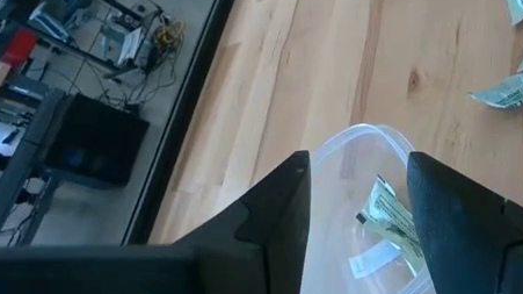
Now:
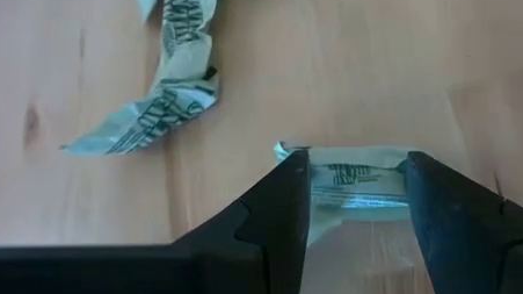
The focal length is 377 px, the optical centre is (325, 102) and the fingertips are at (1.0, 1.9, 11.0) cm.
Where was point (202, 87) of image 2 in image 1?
out of view
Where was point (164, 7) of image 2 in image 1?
out of view
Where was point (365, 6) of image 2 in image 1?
out of view
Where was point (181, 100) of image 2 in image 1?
out of view
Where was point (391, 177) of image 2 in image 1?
out of view
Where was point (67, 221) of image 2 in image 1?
[438, 147]
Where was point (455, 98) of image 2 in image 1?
out of view
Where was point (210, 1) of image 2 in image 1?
out of view
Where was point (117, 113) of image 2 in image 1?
[510, 79]
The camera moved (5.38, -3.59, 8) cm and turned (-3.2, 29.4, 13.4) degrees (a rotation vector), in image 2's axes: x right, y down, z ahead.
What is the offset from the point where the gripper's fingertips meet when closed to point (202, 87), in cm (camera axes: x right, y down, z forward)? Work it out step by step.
Same point in image 1: out of view, so can't triangulate
Depth by eye ≈ 13.2 cm
Right of the camera = (x - centre x) × depth / focal length = (202 - 325) × 13.2 / 377 = -4.3 cm
Down from the camera = (y - centre y) × depth / focal length = (87 - 102) × 13.2 / 377 = -0.5 cm
Offset = (right, down, depth) - fingertips = (-4.3, -0.5, 13.2) - (1.0, 1.9, 11.0) = (-5.3, -2.4, 2.2) cm
Between the fingers? no
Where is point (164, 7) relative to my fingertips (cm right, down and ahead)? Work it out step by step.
Same point in image 1: out of view, so can't triangulate
Depth by eye ≈ 14.5 cm
Right of the camera = (x - centre x) × depth / focal length = (164 - 325) × 14.5 / 377 = -6.2 cm
Down from the camera = (y - centre y) × depth / focal length = (7 - 102) × 14.5 / 377 = -3.7 cm
Offset = (right, down, depth) - fingertips = (-6.2, -3.7, 14.5) - (1.0, 1.9, 11.0) = (-7.2, -5.6, 3.5) cm
Between the fingers? no
